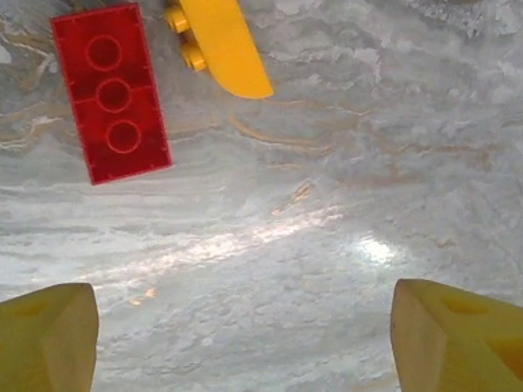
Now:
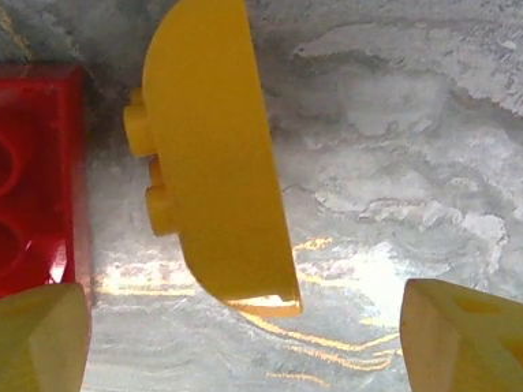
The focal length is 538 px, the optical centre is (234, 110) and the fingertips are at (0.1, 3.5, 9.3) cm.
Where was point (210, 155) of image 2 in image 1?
[215, 22]
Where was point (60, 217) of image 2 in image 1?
[147, 74]
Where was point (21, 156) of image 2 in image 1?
[122, 46]
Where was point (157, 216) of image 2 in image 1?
[195, 62]
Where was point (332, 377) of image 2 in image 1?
[304, 162]
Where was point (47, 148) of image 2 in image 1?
[133, 39]
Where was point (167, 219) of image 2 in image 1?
[200, 60]
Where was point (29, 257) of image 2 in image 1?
[135, 98]
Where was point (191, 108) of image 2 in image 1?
[202, 0]
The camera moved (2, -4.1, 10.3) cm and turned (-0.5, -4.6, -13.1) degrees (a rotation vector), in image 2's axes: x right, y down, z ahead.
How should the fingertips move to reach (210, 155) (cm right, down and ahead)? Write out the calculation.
Match in image 1: (215, 22)
Lens distortion: small
Without the rotation = (215, 22) rotated by (0.5, 4.6, 13.1) degrees = (279, 20)
Shift in y = 20 - 155 = -135 px
Pixels from centre = 20 - 110 = -90 px
Depth = (focal length * move down - pixels from centre * move ahead) / shift = (538 * (-4.1) - (-90) * 10.3) / (-135) = (-2205.8 - (-927)) / (-135) = -1278.8 / (-135) = 9.5 cm
Right of the camera = (x - centre x) * depth / focal length = (210 - 234) * 9.5 / 538 = -0.4 cm
Down from the camera = (y - centre y) * depth / focal length = (155 - 110) * 9.5 / 538 = 0.8 cm
Offset = (right, down, depth) - fingertips = (-0.4, 0.8, 9.5) - (0.1, 3.5, 9.3) = (-0.5, -2.7, 0.2) cm
Is that point where the fingertips would close? no
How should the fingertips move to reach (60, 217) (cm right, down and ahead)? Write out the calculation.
Match in image 1: (147, 74)
Lens distortion: small
Without the rotation = (147, 74) rotated by (0.5, 4.6, 13.1) degrees = (201, 56)
Shift in y = 56 - 217 = -161 px
Pixels from centre = 56 - 110 = -54 px
Depth = (focal length * move down - pixels from centre * move ahead) / shift = (538 * (-4.1) - (-54) * 10.3) / (-161) = (-2205.8 - (-556.2)) / (-161) = -1649.6 / (-161) = 10.2 cm
Right of the camera = (x - centre x) * depth / focal length = (60 - 234) * 10.2 / 538 = -3.3 cm
Down from the camera = (y - centre y) * depth / focal length = (217 - 110) * 10.2 / 538 = 2.0 cm
Offset = (right, down, depth) - fingertips = (-3.3, 2.0, 10.2) - (0.1, 3.5, 9.3) = (-3.4, -1.5, 0.9) cm
Is that point where the fingertips would close? maybe
